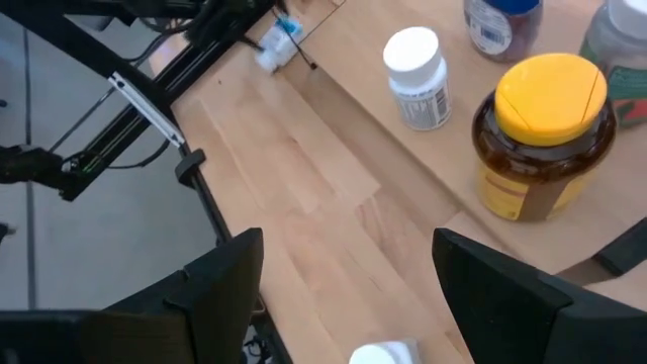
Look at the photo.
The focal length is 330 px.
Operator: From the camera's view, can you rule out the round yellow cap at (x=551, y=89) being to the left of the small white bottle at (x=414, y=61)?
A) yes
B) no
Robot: A) yes
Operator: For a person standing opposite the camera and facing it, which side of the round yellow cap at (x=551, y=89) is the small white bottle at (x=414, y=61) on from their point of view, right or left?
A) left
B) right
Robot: B) right
